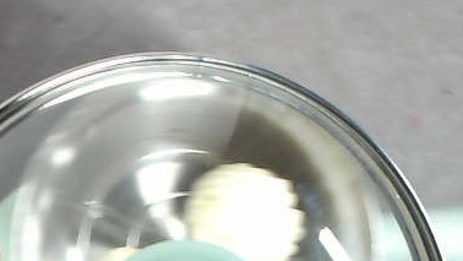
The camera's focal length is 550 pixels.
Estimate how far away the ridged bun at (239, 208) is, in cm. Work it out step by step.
Real size ≈ 3.9 cm
Edge pixels: (193, 187), (301, 237)
Size in pixels = sqrt((301 - 193)^2 + (237 - 187)^2) = 119 px
Distance = focal length * real size / size in pixels = 550 * 3.9 / 119 = 18.0 cm
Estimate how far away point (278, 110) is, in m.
0.172
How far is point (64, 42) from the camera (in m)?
0.394
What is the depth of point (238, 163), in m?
0.184
